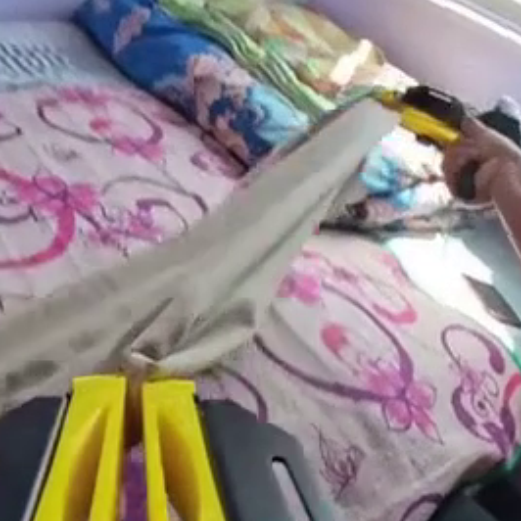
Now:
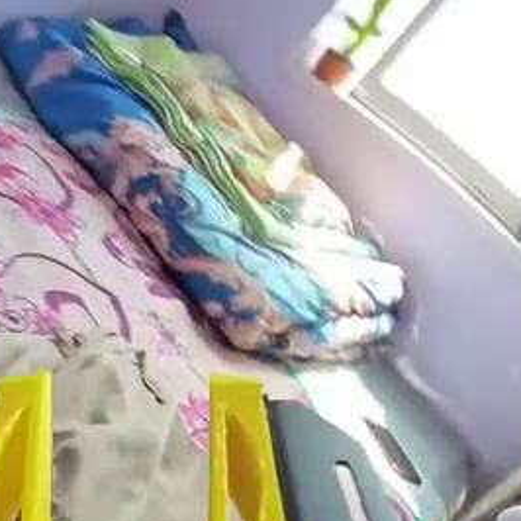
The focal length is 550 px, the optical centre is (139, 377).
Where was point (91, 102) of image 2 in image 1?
[164, 50]
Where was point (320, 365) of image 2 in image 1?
[412, 232]
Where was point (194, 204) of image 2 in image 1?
[263, 112]
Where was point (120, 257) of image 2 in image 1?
[206, 169]
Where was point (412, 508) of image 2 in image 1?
[510, 349]
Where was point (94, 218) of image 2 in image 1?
[182, 144]
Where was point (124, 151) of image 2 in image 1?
[198, 84]
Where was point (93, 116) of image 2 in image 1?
[168, 62]
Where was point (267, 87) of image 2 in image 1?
out of view
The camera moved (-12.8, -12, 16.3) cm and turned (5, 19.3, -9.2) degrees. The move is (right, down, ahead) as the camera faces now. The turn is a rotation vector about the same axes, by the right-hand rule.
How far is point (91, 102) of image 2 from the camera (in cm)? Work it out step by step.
In image 1: (164, 50)
Lens distortion: too large to triangulate
Depth by eye ≈ 106.7 cm
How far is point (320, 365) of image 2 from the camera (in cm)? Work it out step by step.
In image 1: (412, 232)
Lens distortion: too large to triangulate
Depth by eye ≈ 105.3 cm
